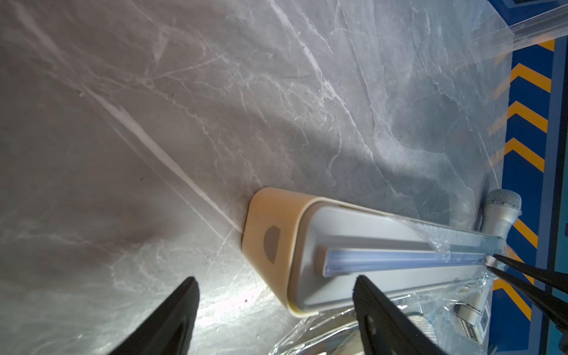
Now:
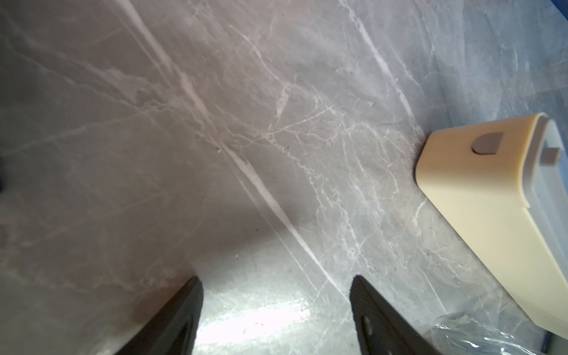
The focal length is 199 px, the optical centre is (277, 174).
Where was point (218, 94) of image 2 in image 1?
[71, 32]
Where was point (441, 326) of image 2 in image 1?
hidden
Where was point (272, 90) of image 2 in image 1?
[145, 33]
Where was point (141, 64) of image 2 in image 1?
out of view
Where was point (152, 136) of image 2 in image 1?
out of view
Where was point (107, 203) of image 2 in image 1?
out of view
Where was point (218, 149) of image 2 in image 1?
[80, 92]
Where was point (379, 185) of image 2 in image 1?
[286, 137]
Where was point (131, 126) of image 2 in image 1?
out of view
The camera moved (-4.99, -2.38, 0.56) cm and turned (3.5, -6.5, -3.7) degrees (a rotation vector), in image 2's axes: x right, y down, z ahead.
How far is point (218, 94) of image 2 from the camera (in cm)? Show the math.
Same point in image 1: (71, 32)
Lens distortion: small, but non-square pixels can throw off triangulation
Depth ≈ 9.9 cm
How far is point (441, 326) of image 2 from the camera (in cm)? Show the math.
Same point in image 1: hidden, so can't triangulate
Depth ≈ 18.7 cm
